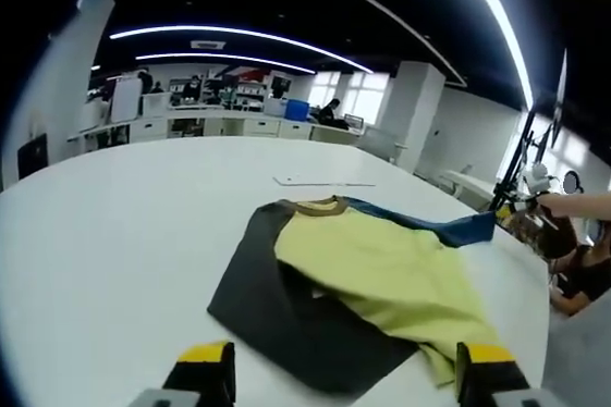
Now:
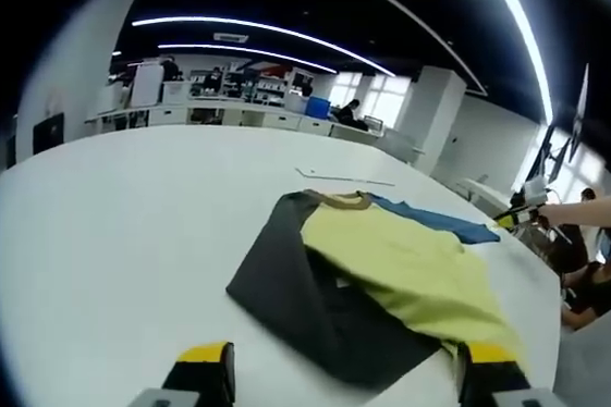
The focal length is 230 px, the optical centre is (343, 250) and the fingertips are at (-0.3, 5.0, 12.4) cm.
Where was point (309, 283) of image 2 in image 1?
[280, 295]
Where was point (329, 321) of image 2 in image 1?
[303, 332]
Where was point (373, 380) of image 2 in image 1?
[348, 386]
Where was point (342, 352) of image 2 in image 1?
[314, 361]
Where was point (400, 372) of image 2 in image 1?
[376, 377]
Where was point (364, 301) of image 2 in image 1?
[338, 309]
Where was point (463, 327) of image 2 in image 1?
[441, 328]
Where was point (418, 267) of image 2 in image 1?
[394, 270]
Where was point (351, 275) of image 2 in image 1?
[324, 286]
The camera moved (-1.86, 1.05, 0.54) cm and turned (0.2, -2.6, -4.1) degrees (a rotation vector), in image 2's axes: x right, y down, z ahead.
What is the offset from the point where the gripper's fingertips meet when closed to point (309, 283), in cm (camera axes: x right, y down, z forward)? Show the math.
Match in image 1: (280, 295)
Lens distortion: too large to triangulate
Depth ≈ 20.7 cm
Right of the camera = (x − centre x) × depth / focal length = (309 − 343) × 20.7 / 230 = -3.1 cm
Down from the camera = (y − centre y) × depth / focal length = (283 − 250) × 20.7 / 230 = 3.0 cm
Offset = (right, down, depth) − fingertips = (-3.1, 3.0, 20.7) − (-0.3, 5.0, 12.4) = (-2.8, -2.0, 8.3) cm
If I closed now, would that point be between the fingertips? no
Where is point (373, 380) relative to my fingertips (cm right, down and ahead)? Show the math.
Match in image 1: (348, 386)
Lens distortion: too large to triangulate
Depth ≈ 14.9 cm
Right of the camera ≈ 2.2 cm
Down from the camera ≈ 9.5 cm
Offset = (right, down, depth) − fingertips = (2.2, 9.5, 14.9) − (-0.3, 5.0, 12.4) = (2.5, 4.5, 2.5) cm
If I closed now, would that point be between the fingertips? no
